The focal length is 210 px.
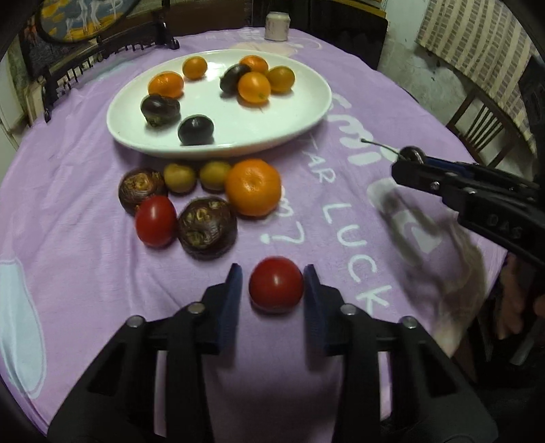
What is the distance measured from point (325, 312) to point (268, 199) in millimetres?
78

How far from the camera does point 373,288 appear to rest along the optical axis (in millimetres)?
127

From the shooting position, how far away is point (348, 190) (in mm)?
170

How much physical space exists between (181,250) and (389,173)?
0.653ft

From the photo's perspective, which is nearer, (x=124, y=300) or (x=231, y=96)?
(x=124, y=300)

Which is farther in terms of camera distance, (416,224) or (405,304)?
(416,224)

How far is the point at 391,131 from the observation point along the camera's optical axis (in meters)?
0.226

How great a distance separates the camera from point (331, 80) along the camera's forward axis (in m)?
0.285

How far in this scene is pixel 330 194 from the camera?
0.545 feet

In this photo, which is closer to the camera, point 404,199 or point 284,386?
point 284,386

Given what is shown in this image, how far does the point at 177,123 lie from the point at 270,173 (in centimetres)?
12.7

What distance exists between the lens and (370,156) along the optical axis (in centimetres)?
19.5

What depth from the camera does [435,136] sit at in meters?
0.244

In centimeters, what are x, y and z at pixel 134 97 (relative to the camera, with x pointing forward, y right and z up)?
(19.0, -17.4, 14.9)

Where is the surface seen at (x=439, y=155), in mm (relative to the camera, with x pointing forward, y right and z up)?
(219, 239, 87)

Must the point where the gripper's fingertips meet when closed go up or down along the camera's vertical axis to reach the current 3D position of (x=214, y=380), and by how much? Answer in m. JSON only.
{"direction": "down", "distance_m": 0.057}

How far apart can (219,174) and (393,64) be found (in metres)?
1.757

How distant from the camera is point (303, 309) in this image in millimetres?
118

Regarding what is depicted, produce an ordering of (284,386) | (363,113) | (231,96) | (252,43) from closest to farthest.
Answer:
(284,386) → (231,96) → (363,113) → (252,43)

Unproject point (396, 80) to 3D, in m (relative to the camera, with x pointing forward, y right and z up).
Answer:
(1.140, 0.953, 1.038)

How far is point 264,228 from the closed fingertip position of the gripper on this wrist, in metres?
0.030

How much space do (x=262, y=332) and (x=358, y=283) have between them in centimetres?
7.1

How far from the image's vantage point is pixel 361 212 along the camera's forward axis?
160mm

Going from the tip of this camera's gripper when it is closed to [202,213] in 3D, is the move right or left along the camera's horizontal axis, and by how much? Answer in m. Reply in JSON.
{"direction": "left", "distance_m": 0.042}

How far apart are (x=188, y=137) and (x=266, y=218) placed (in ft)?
0.298

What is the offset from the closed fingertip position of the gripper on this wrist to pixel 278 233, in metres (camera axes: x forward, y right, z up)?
(0.014, 0.004, 0.023)

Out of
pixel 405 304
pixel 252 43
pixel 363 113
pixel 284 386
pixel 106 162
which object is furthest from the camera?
pixel 252 43
